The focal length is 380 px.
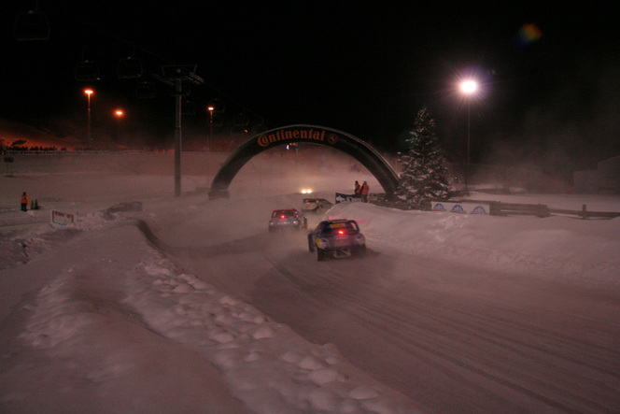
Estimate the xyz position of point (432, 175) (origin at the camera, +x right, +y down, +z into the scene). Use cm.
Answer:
(847, -219, 2656)

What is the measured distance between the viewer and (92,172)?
5872cm

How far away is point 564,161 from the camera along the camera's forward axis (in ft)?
202

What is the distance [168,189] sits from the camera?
5238 centimetres

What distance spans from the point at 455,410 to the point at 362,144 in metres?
25.3

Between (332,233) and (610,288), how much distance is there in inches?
289

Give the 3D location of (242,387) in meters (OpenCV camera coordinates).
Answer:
(-0.66, 1.77, 3.78)

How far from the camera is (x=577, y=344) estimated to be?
5500mm

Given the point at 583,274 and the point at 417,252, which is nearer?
the point at 583,274

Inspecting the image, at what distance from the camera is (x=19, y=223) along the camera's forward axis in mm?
23922

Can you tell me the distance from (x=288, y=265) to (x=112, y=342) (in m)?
8.11

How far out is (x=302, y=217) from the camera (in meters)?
21.5

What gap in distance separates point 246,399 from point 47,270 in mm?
7615

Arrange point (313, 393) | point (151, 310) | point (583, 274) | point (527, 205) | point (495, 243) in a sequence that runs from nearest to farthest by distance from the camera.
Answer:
point (313, 393) → point (151, 310) → point (583, 274) → point (495, 243) → point (527, 205)

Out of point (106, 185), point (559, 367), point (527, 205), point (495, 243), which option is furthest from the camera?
point (106, 185)

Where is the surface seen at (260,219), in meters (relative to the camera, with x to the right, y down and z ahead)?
(-3.93, 0.95, 30.28)

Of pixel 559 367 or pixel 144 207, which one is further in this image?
pixel 144 207

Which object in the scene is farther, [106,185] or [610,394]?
[106,185]

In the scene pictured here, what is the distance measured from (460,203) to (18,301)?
51.8 feet

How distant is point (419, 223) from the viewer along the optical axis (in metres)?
16.3

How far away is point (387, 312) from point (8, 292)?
709 cm

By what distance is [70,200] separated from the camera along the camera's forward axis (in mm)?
40344

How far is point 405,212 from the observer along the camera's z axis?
61.6ft
